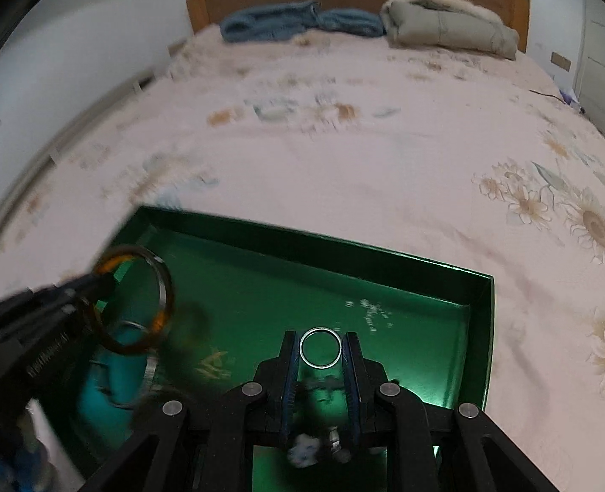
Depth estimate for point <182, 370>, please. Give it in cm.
Approximately 14.5cm.
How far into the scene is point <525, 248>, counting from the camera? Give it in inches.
It's roughly 6.1in from the lens.
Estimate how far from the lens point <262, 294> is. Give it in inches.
About 6.8in from the camera.
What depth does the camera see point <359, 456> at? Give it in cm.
Estimated at 10.0cm.
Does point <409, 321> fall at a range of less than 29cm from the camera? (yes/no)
Yes
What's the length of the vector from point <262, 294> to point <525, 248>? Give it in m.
0.210m or so.
